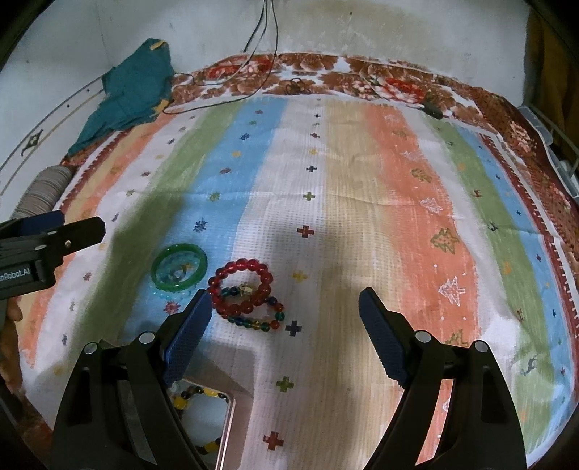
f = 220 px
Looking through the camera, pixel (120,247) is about 27.3 centimetres away.
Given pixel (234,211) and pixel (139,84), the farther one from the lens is pixel (139,84).
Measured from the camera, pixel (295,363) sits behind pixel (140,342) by 11.9 centimetres.
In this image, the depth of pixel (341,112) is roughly 47.0 centimetres.
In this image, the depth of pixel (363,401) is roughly 15.4 centimetres.
